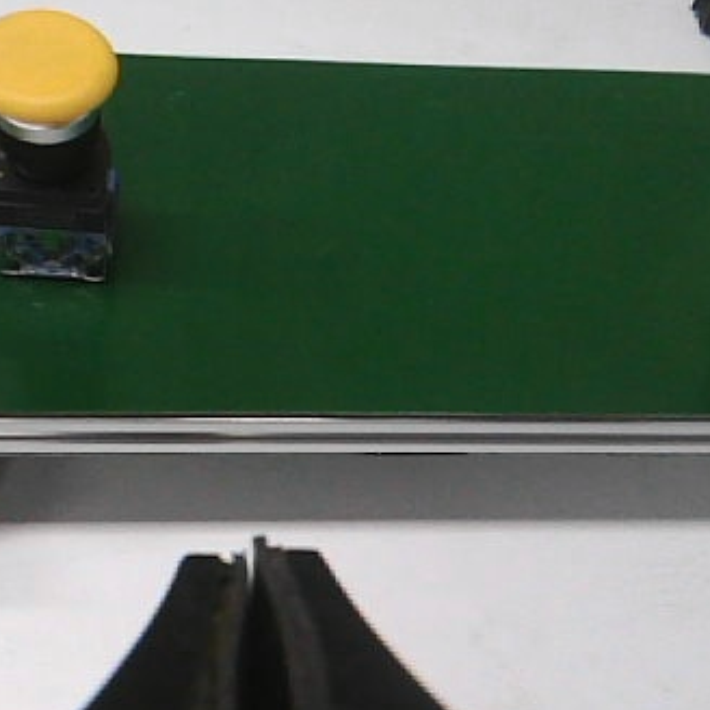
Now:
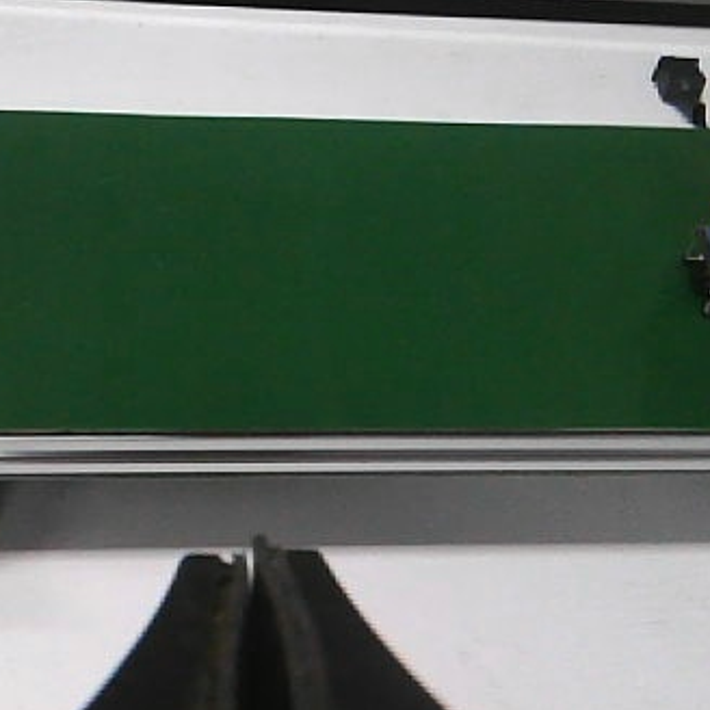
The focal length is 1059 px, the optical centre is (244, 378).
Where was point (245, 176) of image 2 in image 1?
[259, 125]
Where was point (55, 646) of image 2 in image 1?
[54, 624]
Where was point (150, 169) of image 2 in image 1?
[156, 117]
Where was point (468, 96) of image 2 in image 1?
[496, 24]
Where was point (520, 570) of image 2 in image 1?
[537, 548]
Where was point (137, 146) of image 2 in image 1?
[142, 89]
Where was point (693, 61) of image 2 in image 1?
out of view
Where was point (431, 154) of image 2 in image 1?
[459, 103]
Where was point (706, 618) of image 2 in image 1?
out of view
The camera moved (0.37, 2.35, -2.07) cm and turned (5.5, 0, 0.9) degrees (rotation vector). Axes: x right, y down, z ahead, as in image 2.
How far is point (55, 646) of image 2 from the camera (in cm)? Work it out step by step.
Match in image 1: (54, 624)
Lens distortion: small
Corrected for the turn = (54, 624) rotated by (-5.5, 0, -0.9) degrees = (54, 737)
Parallax in y = 737 - 646 = 91 px
Pixels from centre = 737 - 378 = 359 px
Depth = (focal length * move down - pixels from centre * move ahead) / parallax = (1059 * 2.35 - 359 * (-2.07)) / 91 = (2488.65 - (-743.13)) / 91 = 3231.78 / 91 = 35.5 cm
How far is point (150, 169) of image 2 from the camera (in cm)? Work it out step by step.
Match in image 1: (156, 117)
Lens distortion: small
Corrected for the turn = (156, 117) rotated by (-5.5, 0, -0.9) degrees = (154, 224)
Parallax in y = 224 - 169 = 55 px
Pixels from centre = 224 - 378 = -154 px
Depth = (focal length * move down - pixels from centre * move ahead) / parallax = (1059 * 2.35 - (-154) * (-2.07)) / 55 = (2488.65 - 318.78) / 55 = 2169.87 / 55 = 39.5 cm
